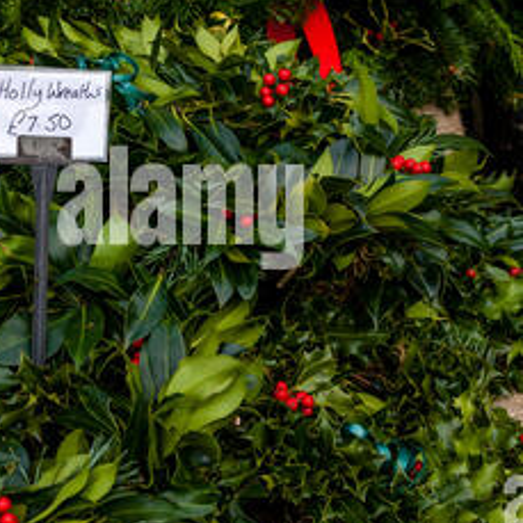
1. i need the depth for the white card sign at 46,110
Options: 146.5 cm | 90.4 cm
90.4 cm
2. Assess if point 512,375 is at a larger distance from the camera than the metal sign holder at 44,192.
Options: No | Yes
Yes
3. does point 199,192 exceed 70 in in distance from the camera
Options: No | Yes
No
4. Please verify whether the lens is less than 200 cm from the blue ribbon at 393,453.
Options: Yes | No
Yes
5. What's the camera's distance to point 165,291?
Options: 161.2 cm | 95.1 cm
95.1 cm
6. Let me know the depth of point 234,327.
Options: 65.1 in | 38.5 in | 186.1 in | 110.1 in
38.5 in
